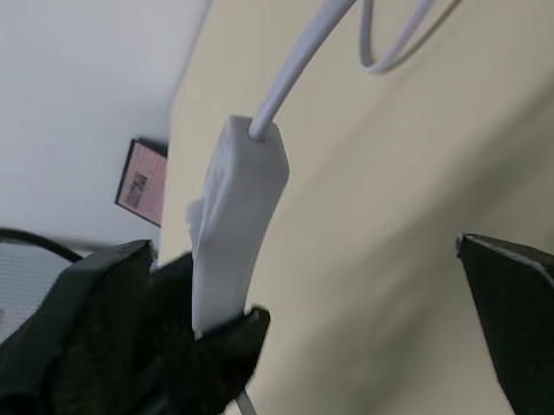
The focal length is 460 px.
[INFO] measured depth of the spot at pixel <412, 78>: 19.9 centimeters
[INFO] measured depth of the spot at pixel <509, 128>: 14.9 centimeters
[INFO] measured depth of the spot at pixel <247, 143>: 9.4 centimeters
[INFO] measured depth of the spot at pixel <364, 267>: 20.5 centimeters
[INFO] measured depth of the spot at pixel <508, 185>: 14.4 centimeters
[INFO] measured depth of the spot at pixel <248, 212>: 10.0 centimeters
